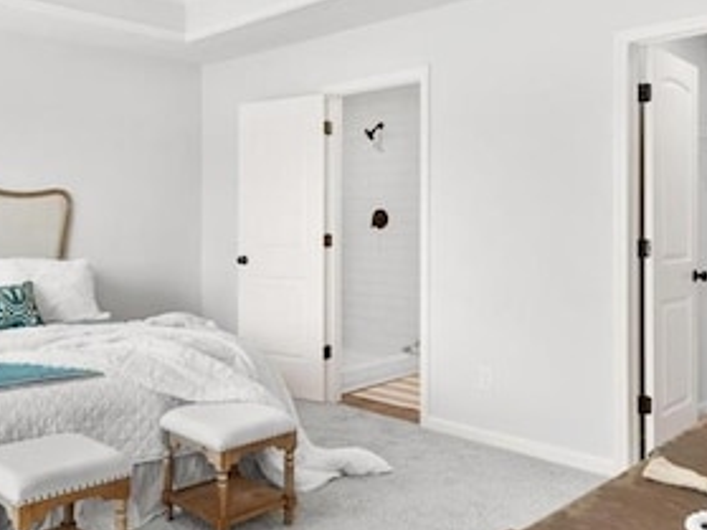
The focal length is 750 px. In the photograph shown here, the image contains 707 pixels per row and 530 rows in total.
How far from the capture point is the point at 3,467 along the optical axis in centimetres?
218

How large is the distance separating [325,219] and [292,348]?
929 mm

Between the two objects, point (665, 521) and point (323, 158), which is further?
point (323, 158)

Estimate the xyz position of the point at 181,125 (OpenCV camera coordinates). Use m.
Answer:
(-1.34, -1.08, 5.67)

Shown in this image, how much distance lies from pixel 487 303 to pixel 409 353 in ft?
7.16

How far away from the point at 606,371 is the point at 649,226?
2.40 ft

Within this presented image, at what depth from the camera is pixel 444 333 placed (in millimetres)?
4478

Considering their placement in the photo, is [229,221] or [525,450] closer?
[525,450]

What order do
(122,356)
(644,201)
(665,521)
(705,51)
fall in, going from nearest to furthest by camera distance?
1. (665,521)
2. (122,356)
3. (644,201)
4. (705,51)

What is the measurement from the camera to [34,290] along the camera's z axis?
13.2ft

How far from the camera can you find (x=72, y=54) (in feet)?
16.1

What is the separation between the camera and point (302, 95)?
5.14 metres

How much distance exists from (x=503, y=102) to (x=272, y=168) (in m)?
1.77

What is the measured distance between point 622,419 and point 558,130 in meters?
1.45

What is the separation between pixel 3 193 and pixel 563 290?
3.38 metres

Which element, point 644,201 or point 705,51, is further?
point 705,51

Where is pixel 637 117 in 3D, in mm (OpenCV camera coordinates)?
(1328, -709, 3838)

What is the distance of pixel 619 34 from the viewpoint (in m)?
3.78

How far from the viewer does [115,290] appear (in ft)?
17.4

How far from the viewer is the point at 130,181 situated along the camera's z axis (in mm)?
5343

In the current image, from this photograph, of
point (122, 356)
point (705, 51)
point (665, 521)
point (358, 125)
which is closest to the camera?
point (665, 521)

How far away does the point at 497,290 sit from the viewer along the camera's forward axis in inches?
168

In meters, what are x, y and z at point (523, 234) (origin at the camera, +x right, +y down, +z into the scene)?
(0.87, -0.16, 4.15)
